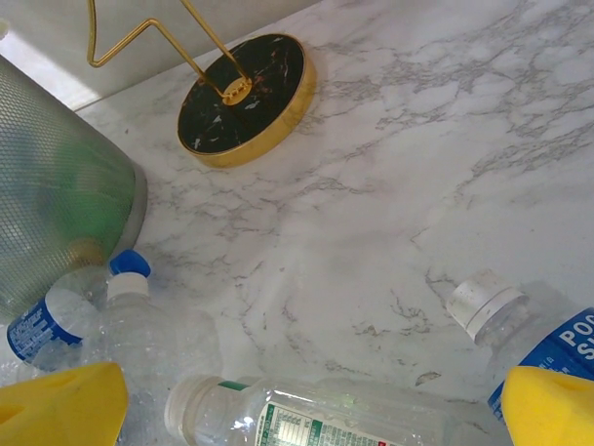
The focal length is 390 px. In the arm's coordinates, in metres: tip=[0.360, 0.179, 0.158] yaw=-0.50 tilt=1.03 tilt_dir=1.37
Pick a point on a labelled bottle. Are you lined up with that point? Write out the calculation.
Labelled bottle: at (265, 424)
Where the gripper would land if lowered vertically: (404, 416)
Error right in the picture ≈ -0.067 m
Error up in the picture ≈ -0.001 m
Picture right, in the arm's axes = (cos(yaw), sin(yaw)) = (cos(-0.50), sin(-0.50)) = (0.878, -0.479)
Picture up, in the arm's axes = (-sin(yaw), cos(yaw)) = (0.479, 0.878)
Move = error right × picture right + error up × picture up = -0.067 × (0.878, -0.479) + (-0.001) × (0.479, 0.878) = (-0.059, 0.031) m
New position = tip + move = (0.360, 0.179) + (-0.059, 0.031) = (0.301, 0.210) m
Length of the move = √((-0.059)² + 0.031²) = 0.067 m
Lined up (within 0.02 m)? 0.067 ≥ 0.02, so no
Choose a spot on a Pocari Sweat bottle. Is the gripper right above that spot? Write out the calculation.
Pocari Sweat bottle: at (577, 344)
Where the gripper would land if lowered vertically: (404, 416)
Error right in the picture ≈ 0.067 m
Error up in the picture ≈ 0.021 m
Picture right, in the arm's axes = (cos(yaw), sin(yaw)) = (cos(-0.50), sin(-0.50)) = (0.878, -0.479)
Picture up, in the arm's axes = (-sin(yaw), cos(yaw)) = (0.479, 0.878)
Move = error right × picture right + error up × picture up = 0.067 × (0.878, -0.479) + 0.021 × (0.479, 0.878) = (0.069, -0.014) m
New position = tip + move = (0.360, 0.179) + (0.069, -0.014) = (0.429, 0.165) m
Length of the move = √(0.069² + (-0.014)²) = 0.070 m
Lined up (within 0.02 m)? 0.070 ≥ 0.02, so no
